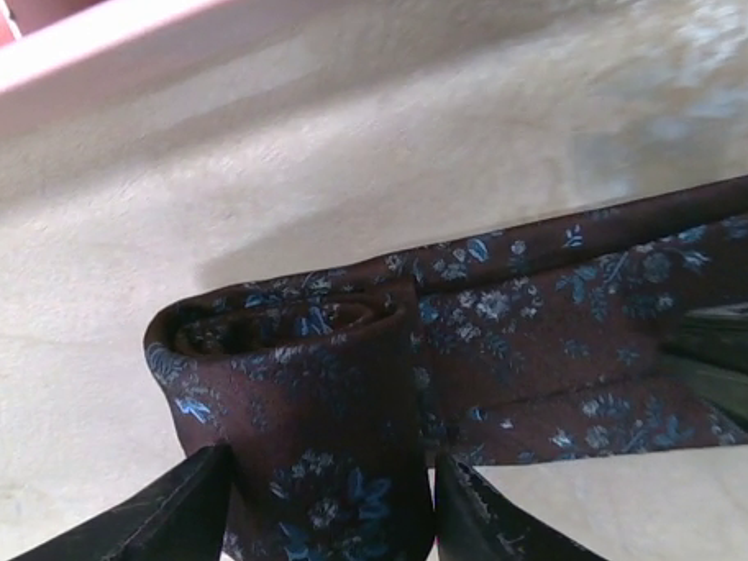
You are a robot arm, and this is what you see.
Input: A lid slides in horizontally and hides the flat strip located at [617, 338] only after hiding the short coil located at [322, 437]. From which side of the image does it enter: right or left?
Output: Left
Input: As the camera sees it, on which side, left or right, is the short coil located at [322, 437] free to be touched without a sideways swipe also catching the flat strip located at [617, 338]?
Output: Left
